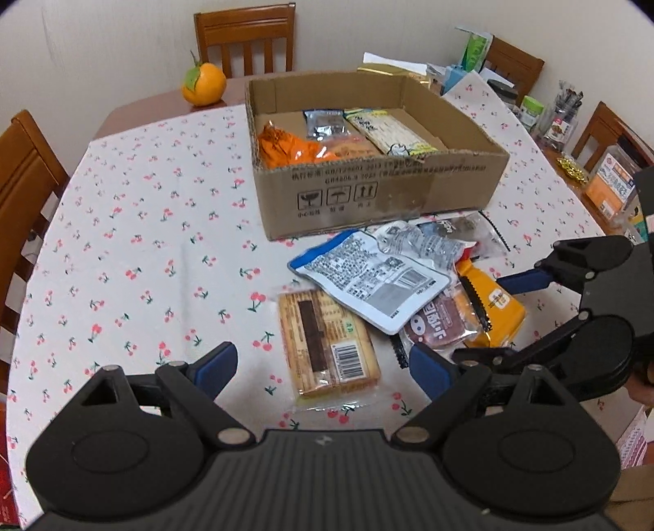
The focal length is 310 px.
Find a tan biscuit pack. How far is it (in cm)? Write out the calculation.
Position in the image: (327, 347)
Edge pixels: (284, 348), (367, 333)
Span in the image = sqrt((367 - 284)^2 + (348 - 333)^2) = 84 px
True span ≈ 5.6 cm
Depth = focal length * true span / span in the image = 310 * 5.6 / 84 = 20.7 cm
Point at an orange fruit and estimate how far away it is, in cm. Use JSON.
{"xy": [204, 82], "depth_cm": 39.9}
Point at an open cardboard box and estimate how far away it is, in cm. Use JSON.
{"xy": [368, 196], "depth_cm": 25.2}
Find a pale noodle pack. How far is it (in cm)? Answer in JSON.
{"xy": [388, 130], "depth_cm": 34.7}
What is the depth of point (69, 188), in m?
0.310
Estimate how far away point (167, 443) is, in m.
0.053
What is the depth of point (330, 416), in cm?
18.4
